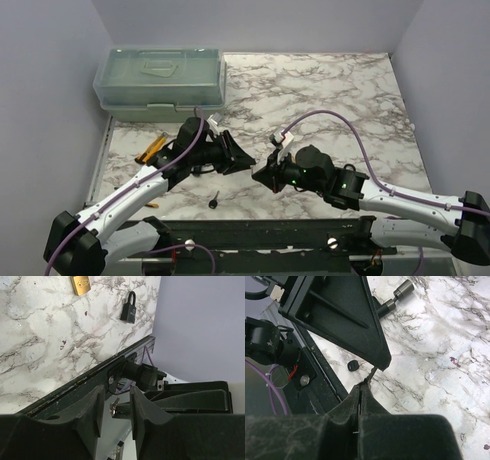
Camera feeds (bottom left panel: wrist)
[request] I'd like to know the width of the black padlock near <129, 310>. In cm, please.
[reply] About 4 centimeters
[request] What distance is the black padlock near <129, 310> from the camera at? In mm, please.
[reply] About 431 millimeters
